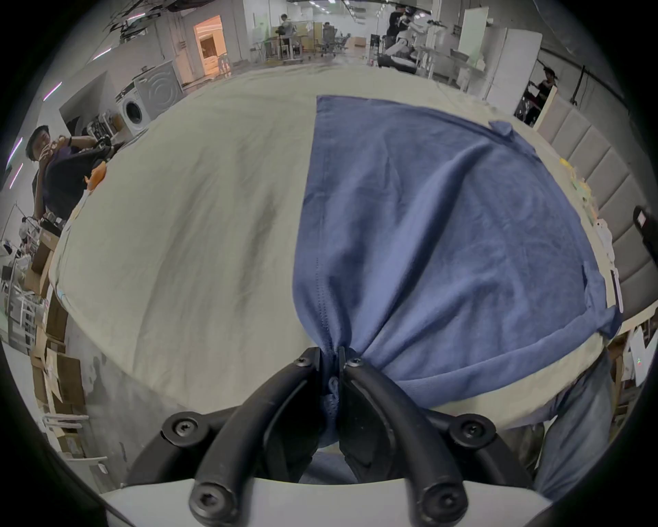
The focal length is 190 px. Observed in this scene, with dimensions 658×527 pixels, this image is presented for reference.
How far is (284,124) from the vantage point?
25.5 centimetres

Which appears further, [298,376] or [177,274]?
[177,274]

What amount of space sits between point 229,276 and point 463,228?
0.251 metres

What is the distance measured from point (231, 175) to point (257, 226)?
88 millimetres

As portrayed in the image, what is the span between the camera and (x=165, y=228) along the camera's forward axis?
0.563 ft

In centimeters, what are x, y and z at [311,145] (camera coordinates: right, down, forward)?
(-2.4, -15.4, 22.3)

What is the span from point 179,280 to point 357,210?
0.645ft

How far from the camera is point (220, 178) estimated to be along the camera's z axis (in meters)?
0.200

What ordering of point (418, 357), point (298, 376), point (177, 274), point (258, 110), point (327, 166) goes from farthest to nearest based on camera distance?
point (258, 110) > point (327, 166) > point (177, 274) > point (418, 357) > point (298, 376)

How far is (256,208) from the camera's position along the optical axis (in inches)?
7.32

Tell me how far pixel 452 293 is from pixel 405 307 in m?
0.047

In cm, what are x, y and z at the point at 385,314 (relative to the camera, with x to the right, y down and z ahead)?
(4.5, 4.0, 14.8)

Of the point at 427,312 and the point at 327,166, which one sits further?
the point at 327,166

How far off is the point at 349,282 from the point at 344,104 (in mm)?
324

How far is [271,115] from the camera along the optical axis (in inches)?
10.85

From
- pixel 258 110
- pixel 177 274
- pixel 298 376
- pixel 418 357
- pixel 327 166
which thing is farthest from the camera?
pixel 258 110

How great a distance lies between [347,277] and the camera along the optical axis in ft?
0.526

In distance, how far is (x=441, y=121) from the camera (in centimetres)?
25.8

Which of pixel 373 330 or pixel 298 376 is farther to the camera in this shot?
pixel 373 330

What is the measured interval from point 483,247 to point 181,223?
13.60 inches

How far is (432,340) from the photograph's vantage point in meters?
0.144

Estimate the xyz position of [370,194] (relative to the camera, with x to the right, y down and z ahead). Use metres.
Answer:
(0.042, -0.071, 0.189)

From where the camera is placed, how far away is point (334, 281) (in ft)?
0.507
